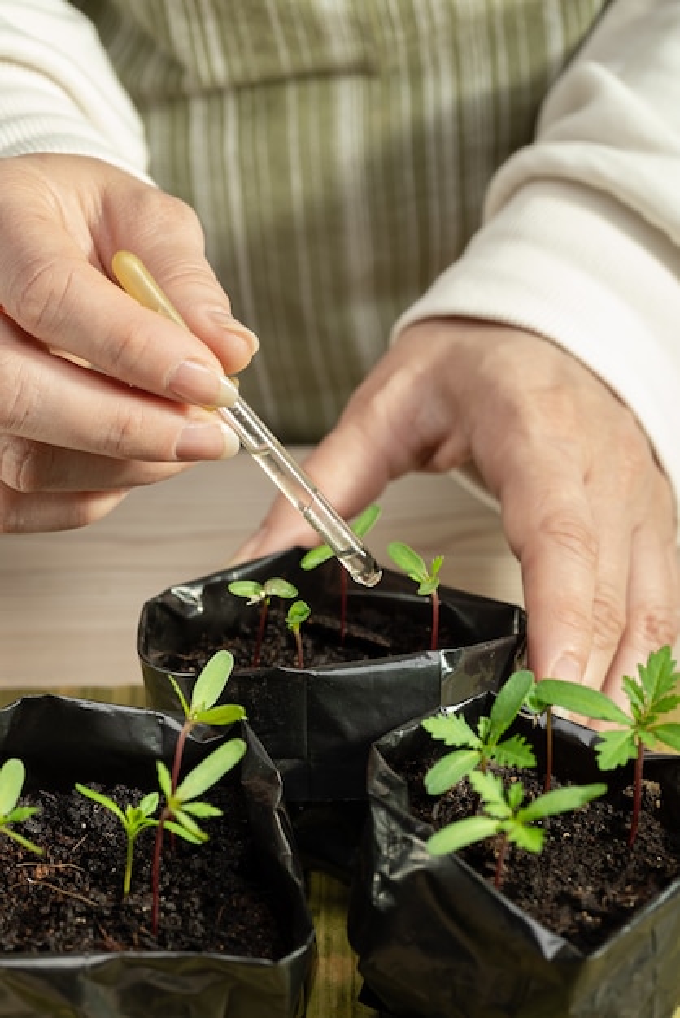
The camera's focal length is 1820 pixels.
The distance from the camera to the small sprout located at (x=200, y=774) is 34.3cm.
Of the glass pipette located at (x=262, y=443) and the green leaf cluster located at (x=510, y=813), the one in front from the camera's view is the green leaf cluster.
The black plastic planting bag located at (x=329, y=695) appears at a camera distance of 40.5cm.
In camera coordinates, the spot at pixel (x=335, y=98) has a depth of 59.5cm.
